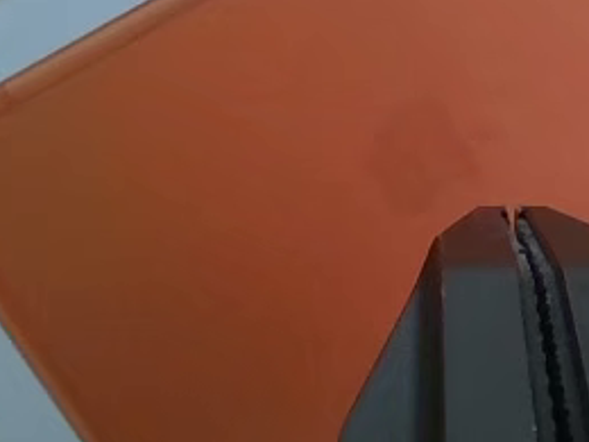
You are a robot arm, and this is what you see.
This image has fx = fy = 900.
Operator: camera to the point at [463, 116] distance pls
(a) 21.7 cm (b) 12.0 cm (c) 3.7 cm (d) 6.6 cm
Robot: (b)
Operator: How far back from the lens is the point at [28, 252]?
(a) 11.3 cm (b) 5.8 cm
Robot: (a)
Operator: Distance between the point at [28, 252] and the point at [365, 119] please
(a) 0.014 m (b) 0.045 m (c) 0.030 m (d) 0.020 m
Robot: (b)
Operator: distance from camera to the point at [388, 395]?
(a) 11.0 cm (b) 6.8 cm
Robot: (b)
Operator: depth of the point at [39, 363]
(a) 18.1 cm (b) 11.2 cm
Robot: (b)
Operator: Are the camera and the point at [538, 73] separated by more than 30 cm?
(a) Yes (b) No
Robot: (b)
